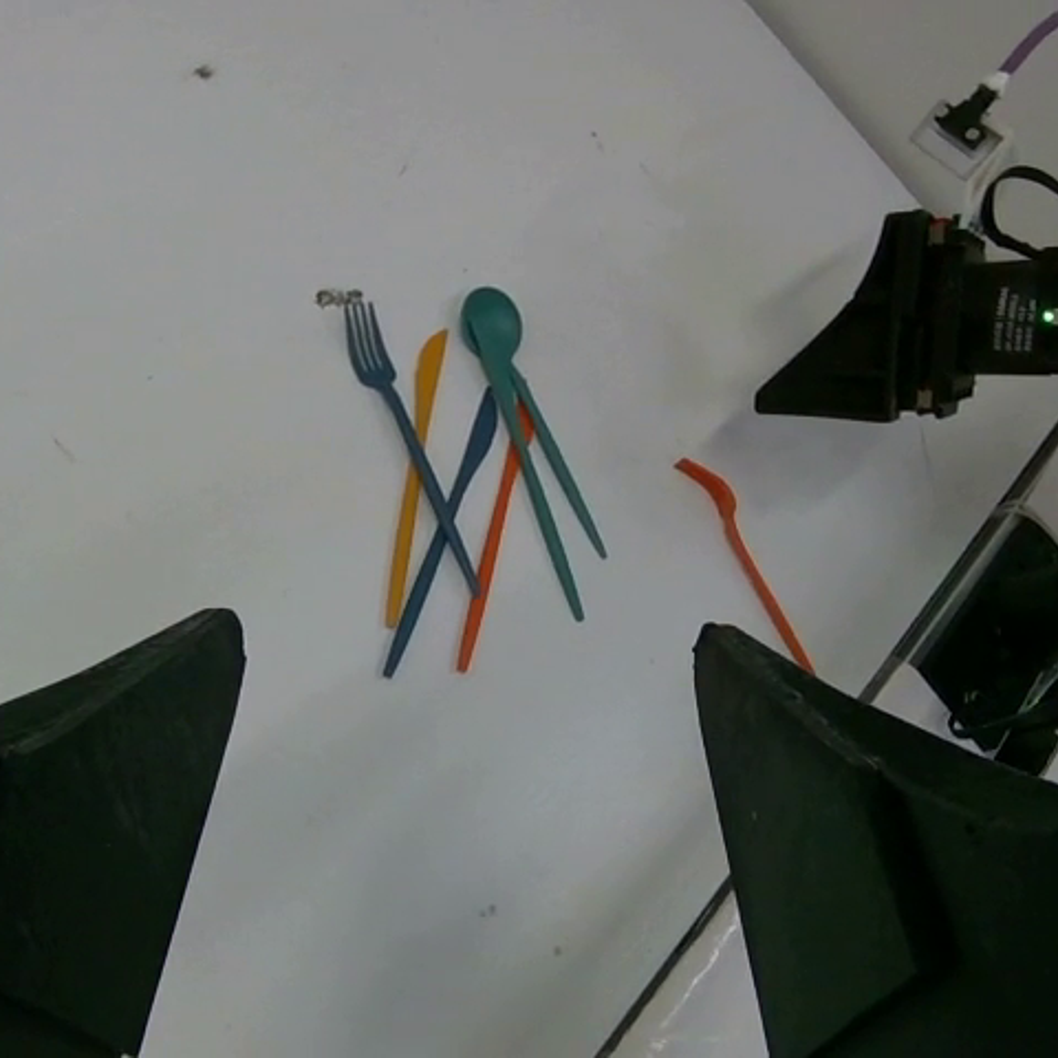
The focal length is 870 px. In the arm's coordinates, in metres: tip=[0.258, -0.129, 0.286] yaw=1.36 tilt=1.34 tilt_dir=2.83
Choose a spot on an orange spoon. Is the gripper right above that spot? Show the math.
Orange spoon: pixel (715, 486)
Going straight down, the gripper lands at: (252, 815)
Error right in the image ≈ 0.262 m
Error up in the image ≈ 0.216 m
Image right, in the arm's axes = (cos(yaw), sin(yaw)) = (cos(1.36), sin(1.36)) = (0.209, 0.978)
Image up, in the arm's axes = (-sin(yaw), cos(yaw)) = (-0.978, 0.209)
Move = error right × image right + error up × image up = 0.262 × (0.209, 0.978) + 0.216 × (-0.978, 0.209) = (-0.156, 0.301) m
Target = tip + move = (0.258, -0.129) + (-0.156, 0.301) = (0.102, 0.172) m
Length of the move = √((-0.156)² + 0.301²) = 0.339 m
Lined up (within 0.02 m)? 0.339 ≥ 0.02, so no
